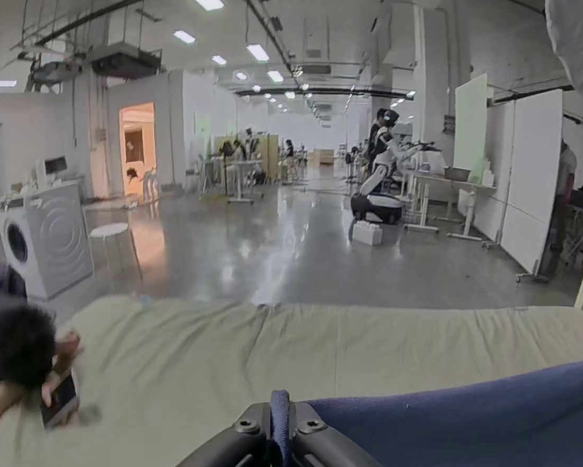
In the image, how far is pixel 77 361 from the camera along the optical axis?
63.2 cm

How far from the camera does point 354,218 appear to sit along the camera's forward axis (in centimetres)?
405.9

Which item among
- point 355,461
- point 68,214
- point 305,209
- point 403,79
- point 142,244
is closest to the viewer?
point 355,461

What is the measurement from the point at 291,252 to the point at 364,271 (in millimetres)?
779

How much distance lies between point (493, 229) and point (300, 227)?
2489mm

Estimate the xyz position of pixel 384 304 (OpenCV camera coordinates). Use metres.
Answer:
(0.627, 0.464, 1.911)

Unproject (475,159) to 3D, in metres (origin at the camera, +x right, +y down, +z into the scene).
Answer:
(2.358, -1.015, 3.363)

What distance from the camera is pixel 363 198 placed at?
13.091ft

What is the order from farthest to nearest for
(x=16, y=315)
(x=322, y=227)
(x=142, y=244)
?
(x=322, y=227) > (x=142, y=244) > (x=16, y=315)

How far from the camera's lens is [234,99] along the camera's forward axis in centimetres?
692.7

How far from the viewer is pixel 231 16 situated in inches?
217.74

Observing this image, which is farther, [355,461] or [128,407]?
[128,407]

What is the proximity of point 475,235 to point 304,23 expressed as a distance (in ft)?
19.806

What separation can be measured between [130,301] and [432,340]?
3.369ft

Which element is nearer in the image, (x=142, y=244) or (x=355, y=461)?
(x=355, y=461)

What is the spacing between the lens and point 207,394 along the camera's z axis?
0.576 metres

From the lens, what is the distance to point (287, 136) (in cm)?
675.0

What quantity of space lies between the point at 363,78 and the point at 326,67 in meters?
0.928

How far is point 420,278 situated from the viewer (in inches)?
91.68

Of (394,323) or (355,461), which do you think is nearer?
(355,461)

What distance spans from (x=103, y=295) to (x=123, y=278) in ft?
1.149

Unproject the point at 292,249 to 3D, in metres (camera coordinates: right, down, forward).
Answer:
(0.014, 0.165, 3.052)

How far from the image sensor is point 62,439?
1.278 feet
